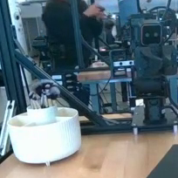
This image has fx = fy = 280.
- From this vantage point, how far off is the cup located at x=45, y=135?
[A] 0.600 m [B] 0.276 m [C] 1.307 m
- A
- How much distance lies between the cup located at x=45, y=135 and the point at x=50, y=163, point to point?
[A] 0.114 m [B] 0.283 m [C] 0.180 m [D] 0.072 m
- D
- Depth to the point at x=26, y=74, please.
[A] 1.563 m [B] 6.253 m [C] 3.126 m [D] 0.781 m
- D
- Report the depth value at the point at x=42, y=74.
[A] 0.530 m [B] 0.751 m [C] 0.374 m [D] 0.264 m
- B
- How far is the point at x=174, y=141 to the point at x=19, y=138?
[A] 0.340 m [B] 0.155 m [C] 0.070 m [D] 0.032 m
- A
- Depth reading at the point at x=174, y=141?
[A] 0.147 m [B] 0.651 m [C] 1.368 m [D] 0.309 m
- B
- Give me the range from the camera to the point at x=28, y=139.
[A] 0.238 m [B] 0.964 m [C] 0.605 m [D] 0.379 m
- C
